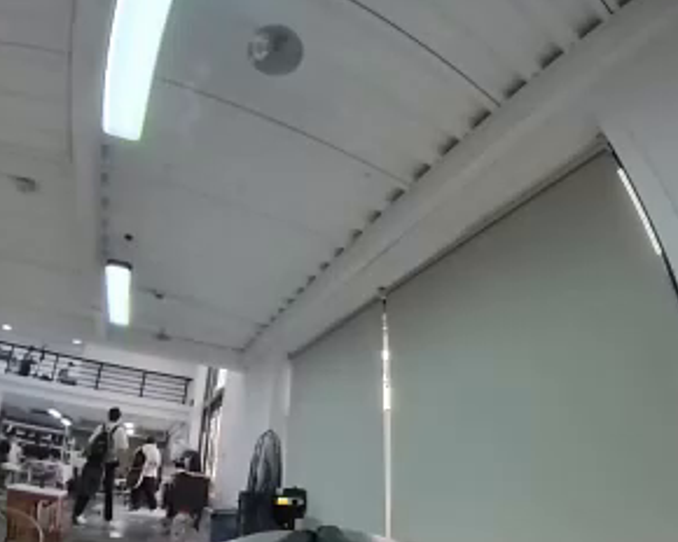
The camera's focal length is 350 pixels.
Operator: If I'm looking through this camera, how far away is the surface at (300, 304)? (in centimeters)
Robot: 366 centimeters.
Operator: The surface at (468, 512) is how far from the camera? (in centimeters)
Robot: 156 centimeters.
Operator: What is the depth separation between the surface at (209, 148) and the surface at (178, 356), the farther of the two? (in centimeters)
Robot: 237 centimeters.
Operator: Would the surface at (146, 96) be farther from the viewpoint than the surface at (167, 297)? True or false?
Robot: False.
Operator: Give the depth of the surface at (97, 75) relative to the camera. (in centimeters)
Robot: 155 centimeters.
Operator: Can you estimate how far the surface at (146, 96) is from the surface at (300, 304)? (in centimeters)
Robot: 254 centimeters.
